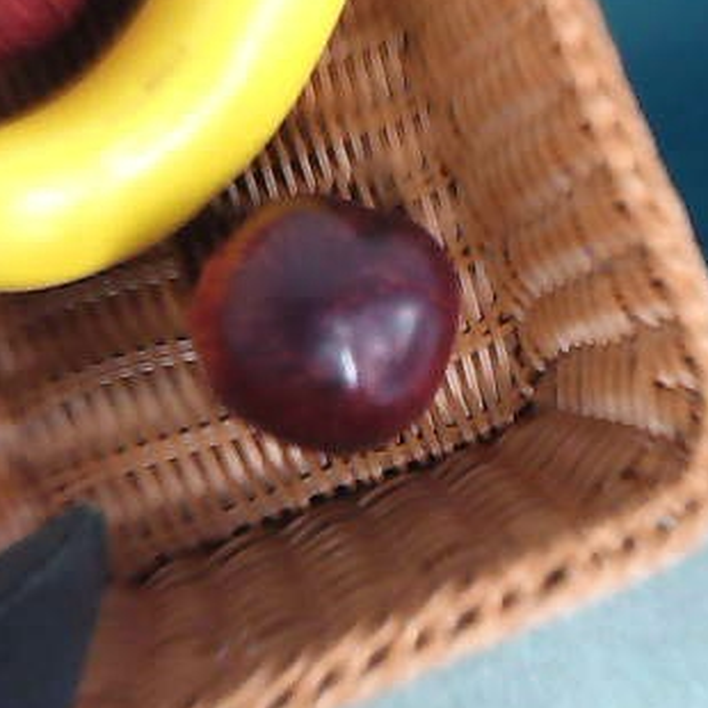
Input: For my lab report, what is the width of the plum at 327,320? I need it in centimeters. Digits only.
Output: 5.9
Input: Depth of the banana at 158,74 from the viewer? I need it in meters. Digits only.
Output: 0.235
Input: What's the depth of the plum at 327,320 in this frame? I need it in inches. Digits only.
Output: 8.4
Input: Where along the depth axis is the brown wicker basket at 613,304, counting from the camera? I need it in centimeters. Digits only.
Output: 25.0
